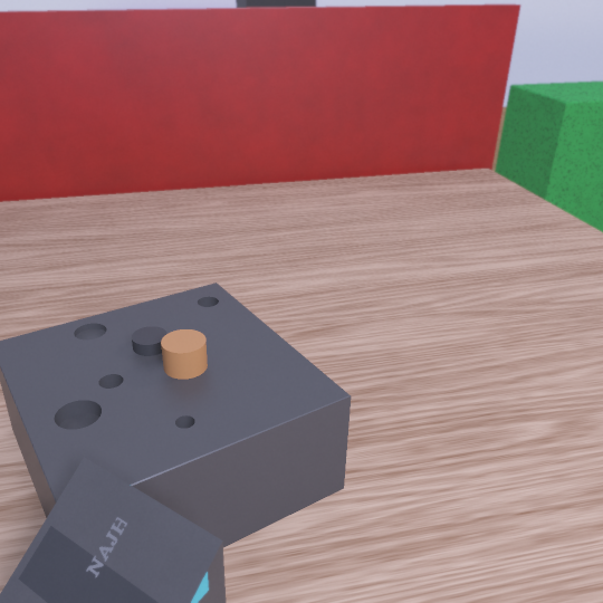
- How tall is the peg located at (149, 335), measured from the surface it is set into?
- Approximately 0.8 centimeters
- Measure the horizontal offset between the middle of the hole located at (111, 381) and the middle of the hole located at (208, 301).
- Approximately 9.9 centimeters
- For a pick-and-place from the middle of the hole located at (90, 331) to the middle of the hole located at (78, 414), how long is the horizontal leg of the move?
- Approximately 8.0 centimeters
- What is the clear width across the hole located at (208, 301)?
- Approximately 1.4 centimeters
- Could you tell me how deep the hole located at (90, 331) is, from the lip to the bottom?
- Approximately 0.4 centimeters
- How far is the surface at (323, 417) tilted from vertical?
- Approximately 0°
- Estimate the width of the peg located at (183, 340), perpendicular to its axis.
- Approximately 2.4 centimeters
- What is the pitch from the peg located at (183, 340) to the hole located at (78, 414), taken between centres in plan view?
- Approximately 6.4 centimeters
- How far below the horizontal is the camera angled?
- Approximately 29°
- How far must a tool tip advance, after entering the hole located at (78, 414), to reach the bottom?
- Approximately 0.9 centimeters
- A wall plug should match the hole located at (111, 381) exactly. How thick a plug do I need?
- Approximately 1.3 centimeters
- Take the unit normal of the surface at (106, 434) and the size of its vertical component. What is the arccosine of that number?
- Approximately 0°
